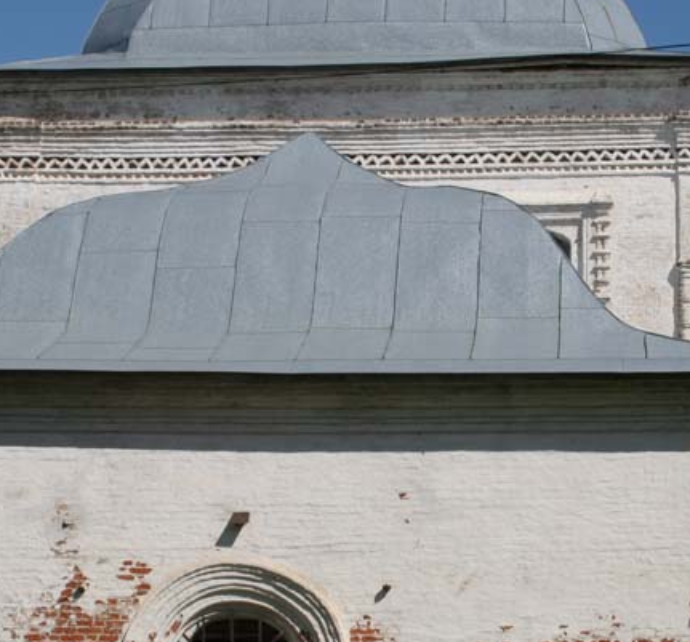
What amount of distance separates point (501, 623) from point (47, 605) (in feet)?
11.2

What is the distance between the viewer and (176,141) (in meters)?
20.9

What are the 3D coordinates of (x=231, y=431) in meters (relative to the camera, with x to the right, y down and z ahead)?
(-0.87, 0.85, 15.03)

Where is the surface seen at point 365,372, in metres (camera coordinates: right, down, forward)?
(0.16, 0.39, 14.78)

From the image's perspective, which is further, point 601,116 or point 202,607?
point 601,116

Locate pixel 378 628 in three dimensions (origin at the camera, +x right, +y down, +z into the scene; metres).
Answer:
(0.25, 2.30, 14.66)

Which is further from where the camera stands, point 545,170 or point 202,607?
point 545,170

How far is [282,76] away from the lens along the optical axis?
20.7m

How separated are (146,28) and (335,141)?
2848 millimetres

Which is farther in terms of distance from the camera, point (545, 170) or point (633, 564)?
point (545, 170)

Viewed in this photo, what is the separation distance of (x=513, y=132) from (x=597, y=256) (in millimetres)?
1585

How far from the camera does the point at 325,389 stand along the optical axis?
49.2 feet

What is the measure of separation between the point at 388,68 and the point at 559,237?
2515mm

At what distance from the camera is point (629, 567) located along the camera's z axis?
14.6m

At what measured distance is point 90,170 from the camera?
20.8 metres

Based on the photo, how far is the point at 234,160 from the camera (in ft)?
68.0

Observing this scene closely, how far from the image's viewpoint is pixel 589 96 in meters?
20.5

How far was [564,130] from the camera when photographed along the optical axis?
20.5 meters

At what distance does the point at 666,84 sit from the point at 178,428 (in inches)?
308

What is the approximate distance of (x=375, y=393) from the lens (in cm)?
1496

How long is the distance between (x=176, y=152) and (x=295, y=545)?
7.11 metres
